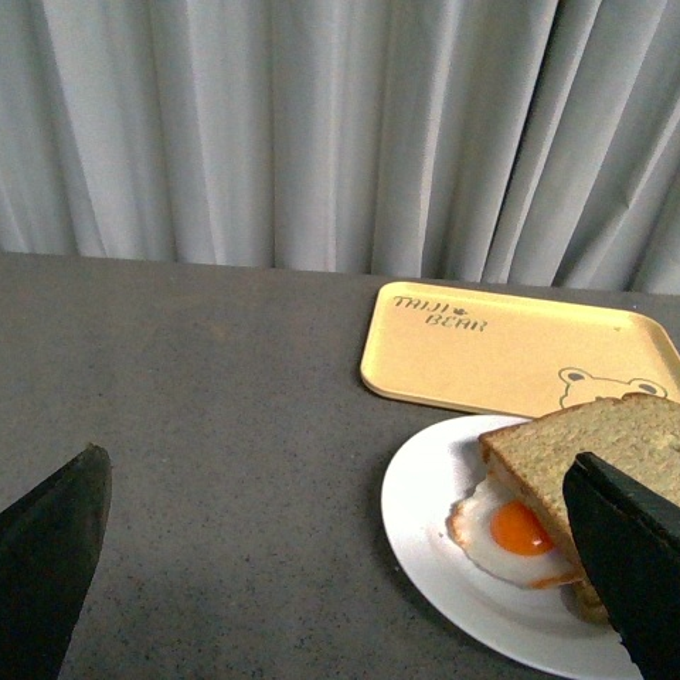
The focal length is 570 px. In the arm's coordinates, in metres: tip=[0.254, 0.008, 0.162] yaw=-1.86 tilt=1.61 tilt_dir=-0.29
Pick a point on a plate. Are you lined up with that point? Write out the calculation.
Plate: pixel (432, 531)
Spot straight below the gripper: below the picture
Error right in the picture ~ 0.100 m
Error up in the picture ~ 0.198 m
Picture right, in the arm's axes = (cos(yaw), sin(yaw)) = (cos(-1.86), sin(-1.86)) = (-0.285, -0.958)
Picture up, in the arm's axes = (-sin(yaw), cos(yaw)) = (0.958, -0.285)
Move = error right * picture right + error up * picture up = 0.100 * (-0.285, -0.958) + 0.198 * (0.958, -0.285) = (0.161, -0.152) m
New position = tip + move = (0.254, 0.008) + (0.161, -0.152) = (0.415, -0.144) m
Length of the move = sqrt(0.161**2 + (-0.152)**2) = 0.221 m
Lined up (within 0.02 m)? 0.221 >= 0.02, so no
